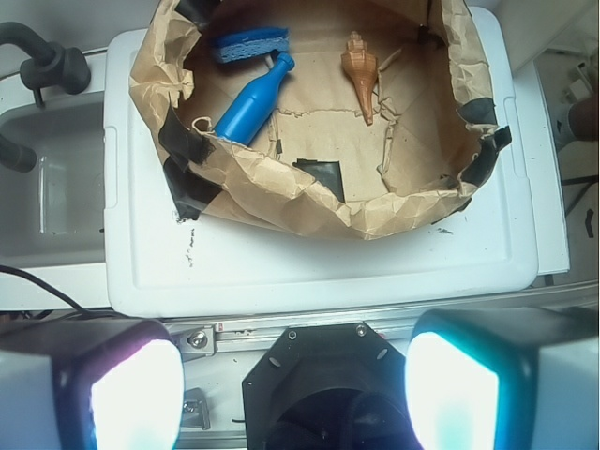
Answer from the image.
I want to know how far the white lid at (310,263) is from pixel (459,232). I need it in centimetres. 14.7
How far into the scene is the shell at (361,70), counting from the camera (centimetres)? 28.5
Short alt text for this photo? Gripper above an open paper bag of objects
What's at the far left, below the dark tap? It is a grey sink basin.
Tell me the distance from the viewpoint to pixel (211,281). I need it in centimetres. 29.8
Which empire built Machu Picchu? The Inca Empire built Machu Picchu.
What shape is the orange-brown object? It is a spiral shape that tapers to a narrow point.
